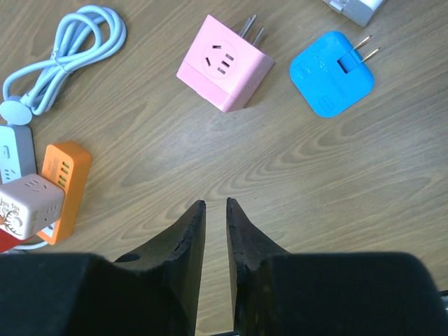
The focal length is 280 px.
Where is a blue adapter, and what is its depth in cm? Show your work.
Position in the image: (333, 80)
Edge pixels: (317, 40), (361, 98)
Apparent size = sqrt((361 - 317)^2 + (98 - 40)^2) = 73 px
Actual size ≈ 6.4 cm
Depth = focal length * actual size / apparent size = 280 * 6.4 / 73 = 24.5 cm
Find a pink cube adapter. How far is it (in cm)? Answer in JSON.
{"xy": [224, 71], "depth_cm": 23.2}
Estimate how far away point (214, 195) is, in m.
0.334
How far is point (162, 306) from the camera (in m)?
0.056
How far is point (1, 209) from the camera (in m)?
0.330
